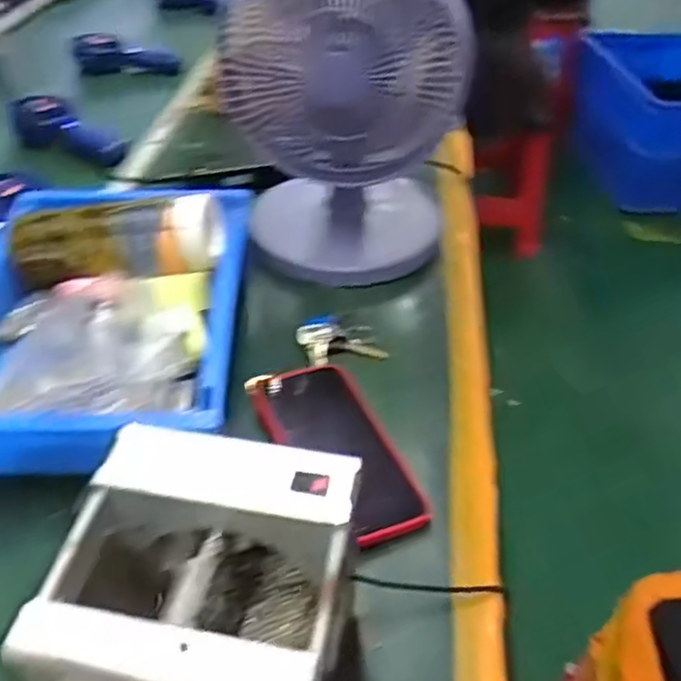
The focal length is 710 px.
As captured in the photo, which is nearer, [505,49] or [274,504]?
[274,504]

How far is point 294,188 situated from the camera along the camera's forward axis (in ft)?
2.57

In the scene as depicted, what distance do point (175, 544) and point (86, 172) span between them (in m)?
0.69

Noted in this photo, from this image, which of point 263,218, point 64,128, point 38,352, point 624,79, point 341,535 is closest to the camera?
point 341,535

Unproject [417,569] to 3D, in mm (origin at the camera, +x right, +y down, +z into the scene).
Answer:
(52, 154, 475)

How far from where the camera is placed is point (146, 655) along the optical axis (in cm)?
27.9

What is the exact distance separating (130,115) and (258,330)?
2.093 ft

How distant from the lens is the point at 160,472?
0.35 meters

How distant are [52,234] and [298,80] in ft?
0.79

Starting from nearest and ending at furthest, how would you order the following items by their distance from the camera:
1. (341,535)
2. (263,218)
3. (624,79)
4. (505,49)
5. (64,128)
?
1. (341,535)
2. (263,218)
3. (64,128)
4. (505,49)
5. (624,79)

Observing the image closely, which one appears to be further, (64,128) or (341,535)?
(64,128)

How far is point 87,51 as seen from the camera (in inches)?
44.14

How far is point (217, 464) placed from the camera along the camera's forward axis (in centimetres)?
34.9

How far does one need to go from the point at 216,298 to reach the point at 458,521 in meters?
0.24

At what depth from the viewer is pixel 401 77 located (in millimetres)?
589

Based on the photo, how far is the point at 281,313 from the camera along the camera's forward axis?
2.140ft

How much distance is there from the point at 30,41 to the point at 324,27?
847 millimetres

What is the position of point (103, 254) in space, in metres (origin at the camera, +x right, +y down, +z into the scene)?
(-0.197, -0.071, 0.587)

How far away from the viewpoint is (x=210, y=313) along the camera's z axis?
53.1cm

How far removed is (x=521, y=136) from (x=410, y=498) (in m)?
1.58

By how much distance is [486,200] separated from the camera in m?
2.10

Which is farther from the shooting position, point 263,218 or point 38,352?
point 263,218

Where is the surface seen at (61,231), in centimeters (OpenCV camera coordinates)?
(-22.6, -8.9, 57.6)
